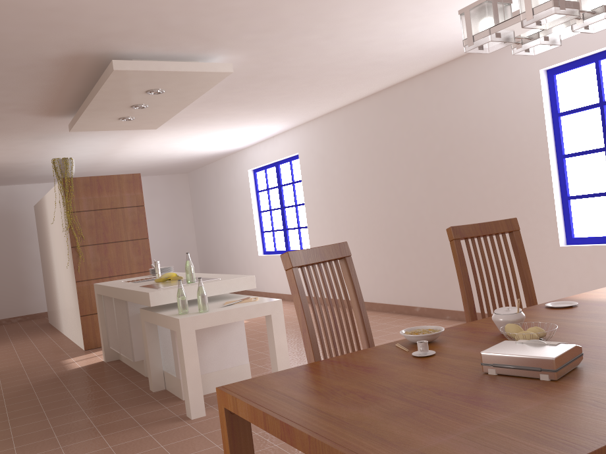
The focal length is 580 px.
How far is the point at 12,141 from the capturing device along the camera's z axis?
22.0 feet

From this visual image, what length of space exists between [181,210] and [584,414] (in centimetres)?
1155

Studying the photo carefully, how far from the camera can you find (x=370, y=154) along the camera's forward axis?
267 inches

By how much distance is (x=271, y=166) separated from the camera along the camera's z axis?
9.16m

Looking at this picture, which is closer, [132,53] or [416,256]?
[132,53]

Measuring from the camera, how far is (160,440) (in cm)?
335

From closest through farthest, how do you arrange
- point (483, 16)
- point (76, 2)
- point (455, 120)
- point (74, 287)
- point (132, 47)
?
point (483, 16) < point (76, 2) < point (132, 47) < point (455, 120) < point (74, 287)

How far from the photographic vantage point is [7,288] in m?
10.5

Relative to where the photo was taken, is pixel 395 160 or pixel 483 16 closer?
pixel 483 16

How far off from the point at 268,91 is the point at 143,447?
3.71m

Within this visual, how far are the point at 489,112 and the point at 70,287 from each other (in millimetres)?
5192

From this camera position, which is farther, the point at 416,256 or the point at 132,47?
the point at 416,256

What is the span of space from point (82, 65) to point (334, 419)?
152 inches

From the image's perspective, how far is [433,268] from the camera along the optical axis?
6.08 meters

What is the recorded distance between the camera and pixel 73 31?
3.60 meters

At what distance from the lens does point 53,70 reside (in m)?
4.31

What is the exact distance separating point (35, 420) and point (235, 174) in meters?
6.56

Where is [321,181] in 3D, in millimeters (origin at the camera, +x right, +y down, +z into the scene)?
(240, -607, 7770)

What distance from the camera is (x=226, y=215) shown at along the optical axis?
10717 mm

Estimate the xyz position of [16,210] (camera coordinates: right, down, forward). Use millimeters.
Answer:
(-5256, -309, 10635)

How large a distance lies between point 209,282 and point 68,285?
3662 millimetres

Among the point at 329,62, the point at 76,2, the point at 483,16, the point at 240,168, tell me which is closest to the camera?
the point at 483,16

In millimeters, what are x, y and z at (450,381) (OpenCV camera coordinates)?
(345, 360, 1364)
